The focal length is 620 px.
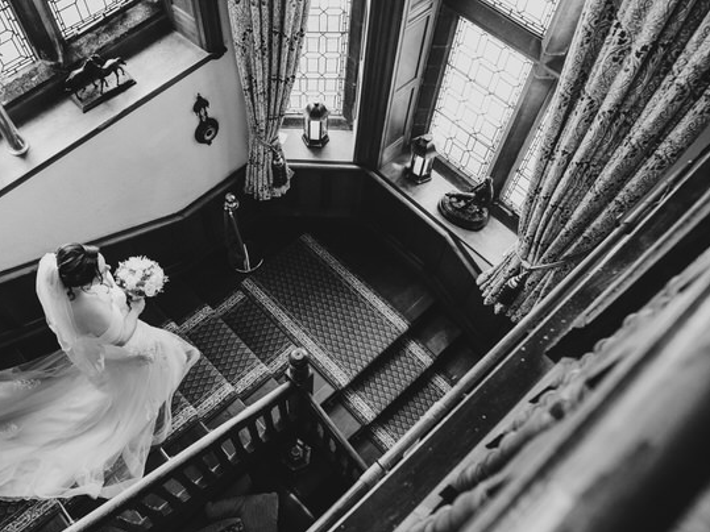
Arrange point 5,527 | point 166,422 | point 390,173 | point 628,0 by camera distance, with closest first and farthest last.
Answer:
point 628,0 → point 5,527 → point 166,422 → point 390,173

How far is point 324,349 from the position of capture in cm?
431

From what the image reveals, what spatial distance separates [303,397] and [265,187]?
5.49ft

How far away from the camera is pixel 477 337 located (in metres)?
4.47

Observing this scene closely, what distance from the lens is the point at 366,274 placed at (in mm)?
4708

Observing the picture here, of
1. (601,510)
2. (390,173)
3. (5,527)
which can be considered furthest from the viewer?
(390,173)

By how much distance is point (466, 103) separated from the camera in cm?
400

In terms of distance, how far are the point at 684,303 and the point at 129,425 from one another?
295cm

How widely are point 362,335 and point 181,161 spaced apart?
67.6 inches

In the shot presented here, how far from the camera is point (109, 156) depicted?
340 centimetres

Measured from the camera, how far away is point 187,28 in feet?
11.6

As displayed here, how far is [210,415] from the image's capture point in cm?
362

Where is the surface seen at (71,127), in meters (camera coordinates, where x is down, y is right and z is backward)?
(-0.76, -1.53, -3.20)

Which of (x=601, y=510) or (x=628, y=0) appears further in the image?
(x=628, y=0)

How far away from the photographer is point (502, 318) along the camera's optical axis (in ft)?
13.4

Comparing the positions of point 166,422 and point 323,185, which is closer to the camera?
point 166,422

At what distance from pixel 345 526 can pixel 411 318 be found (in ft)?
9.77

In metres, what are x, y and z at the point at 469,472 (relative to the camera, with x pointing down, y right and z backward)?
(0.42, 0.22, -1.31)

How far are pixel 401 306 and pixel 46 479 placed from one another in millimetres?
2633

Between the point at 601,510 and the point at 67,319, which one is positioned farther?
the point at 67,319

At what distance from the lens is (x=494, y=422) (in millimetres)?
1700

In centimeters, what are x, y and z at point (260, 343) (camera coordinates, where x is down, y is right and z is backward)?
(54, -67, -427)

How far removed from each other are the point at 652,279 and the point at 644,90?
111 cm
